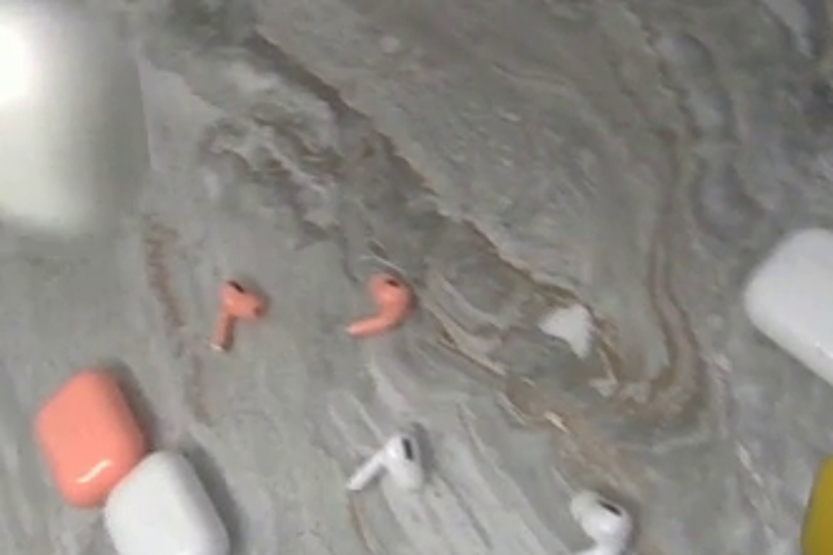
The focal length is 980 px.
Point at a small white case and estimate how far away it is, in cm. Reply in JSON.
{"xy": [169, 526], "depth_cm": 39.5}
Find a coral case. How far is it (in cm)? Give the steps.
Pixel: (86, 433)
Opposite edges: (45, 463), (134, 412)
Size in pixels = sqrt((134 - 45)^2 + (463 - 412)^2) = 103 px
True size: about 4.6 cm
Distance = focal length * true size / size in pixels = 980 * 4.6 / 103 = 43.8 cm
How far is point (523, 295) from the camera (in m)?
0.401
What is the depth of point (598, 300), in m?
0.386
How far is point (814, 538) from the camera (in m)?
0.094
